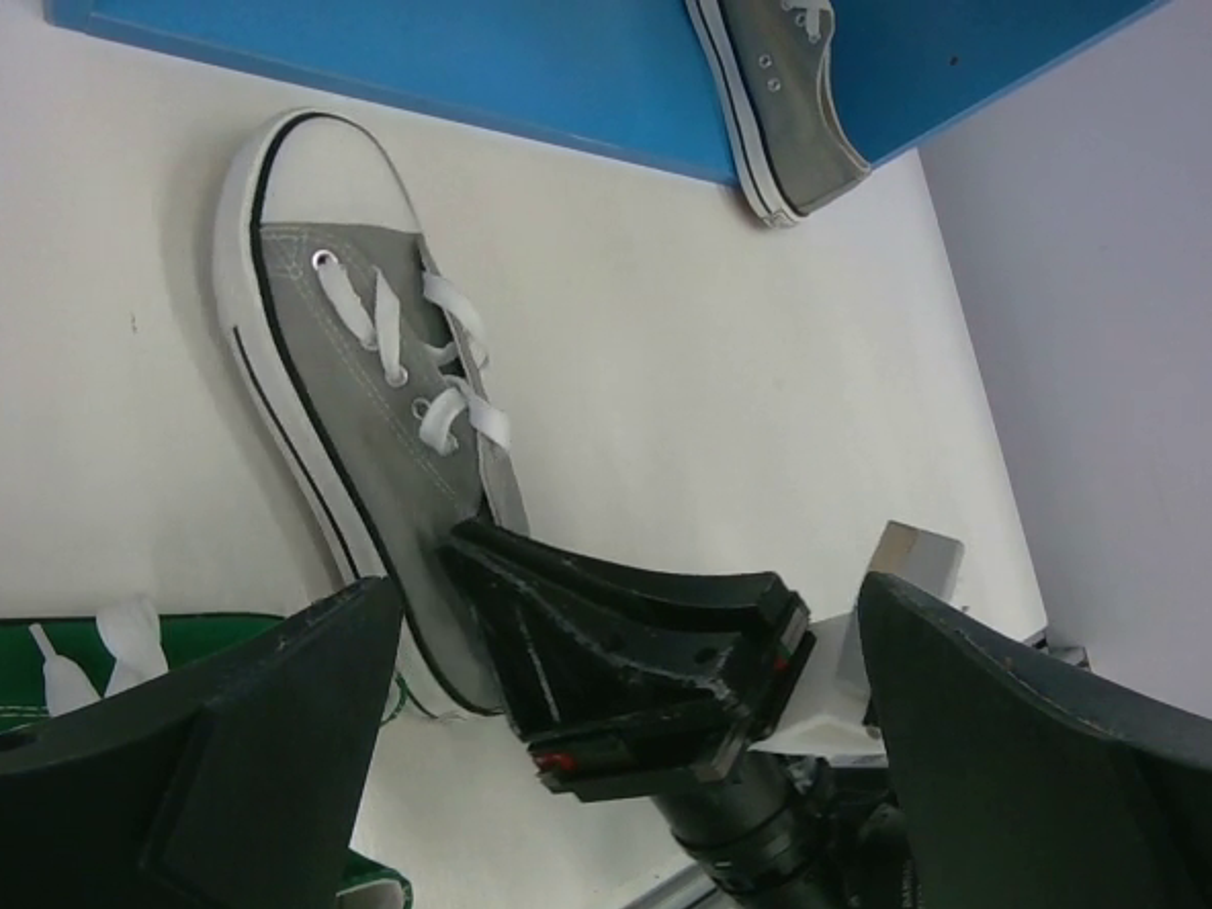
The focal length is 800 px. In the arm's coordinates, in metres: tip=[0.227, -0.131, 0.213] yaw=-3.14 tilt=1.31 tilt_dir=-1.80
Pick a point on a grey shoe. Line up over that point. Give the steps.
Grey shoe: pixel (353, 342)
Spot straight below the gripper: (272, 685)
Error right in the image ≈ -0.004 m
Error up in the image ≈ 0.121 m
Image right, in the arm's axes = (cos(yaw), sin(yaw)) = (cos(-3.14), sin(-3.14)) = (-1.000, -0.002)
Image up, in the arm's axes = (-sin(yaw), cos(yaw)) = (0.002, -1.000)
Move = error right · image right + error up · image up = -0.004 · (-1.000, -0.002) + 0.121 · (0.002, -1.000) = (0.004, -0.121) m
Target = tip + move = (0.227, -0.131) + (0.004, -0.121) = (0.231, -0.252) m
Distance to move = √(0.004² + (-0.121)²) = 0.121 m
Lined up before the move (within 0.02 m)? 0.121 ≥ 0.02, so no
